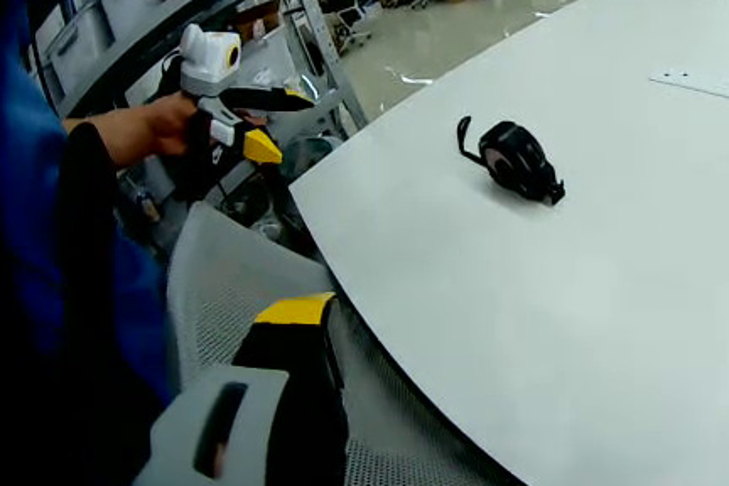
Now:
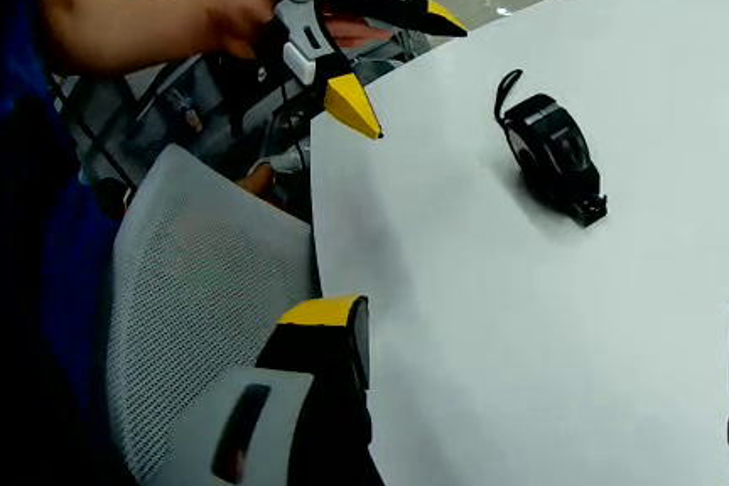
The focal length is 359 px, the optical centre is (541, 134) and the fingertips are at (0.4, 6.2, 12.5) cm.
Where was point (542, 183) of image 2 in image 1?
[515, 181]
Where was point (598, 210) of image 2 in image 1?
[558, 191]
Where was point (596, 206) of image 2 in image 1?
[557, 189]
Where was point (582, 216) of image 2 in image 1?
[548, 198]
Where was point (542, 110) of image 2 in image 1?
[508, 130]
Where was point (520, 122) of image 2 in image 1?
[495, 141]
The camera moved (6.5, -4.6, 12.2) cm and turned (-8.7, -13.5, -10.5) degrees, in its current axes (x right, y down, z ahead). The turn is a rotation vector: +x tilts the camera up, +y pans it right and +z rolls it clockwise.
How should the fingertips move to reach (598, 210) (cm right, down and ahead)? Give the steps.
Same point in image 1: (558, 191)
Lens distortion: small
With the camera's turn undone = (558, 191) rotated by (8.7, 13.5, 10.5) degrees = (638, 147)
Disparity in y = 147 - 210 = -63 px
Pixels from centre = 147 - 134 = 13 px
Depth = (focal length · move down - pixels from centre · move ahead) / disparity = (359 · (-4.6) - 13 · 12.2) / (-63) = (-1651.4 - 158.6) / (-63) = -1810 / (-63) = 28.7 cm
Right of the camera ≈ 4.7 cm
Down from the camera ≈ 6.2 cm
From the fingertips = (right, down, depth) - fingertips = (4.7, 6.2, 28.7) - (0.4, 6.2, 12.5) = (4.3, 0.0, 16.2) cm
Between the fingers? no
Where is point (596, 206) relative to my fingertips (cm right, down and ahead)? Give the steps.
Same point in image 1: (557, 189)
Lens distortion: small
With the camera's turn undone = (557, 189) rotated by (8.7, 13.5, 10.5) degrees = (638, 145)
Disparity in y = 145 - 206 = -61 px
Pixels from centre = 145 - 134 = 11 px
Depth = (focal length · move down - pixels from centre · move ahead) / disparity = (359 · (-4.6) - 11 · 12.2) / (-61) = (-1651.4 - 134.2) / (-61) = -1785.6 / (-61) = 29.3 cm
Right of the camera ≈ 4.6 cm
Down from the camera ≈ 6.0 cm
From the fingertips = (right, down, depth) - fingertips = (4.6, 6.0, 29.3) - (0.4, 6.2, 12.5) = (4.2, -0.2, 16.8) cm
Between the fingers? no
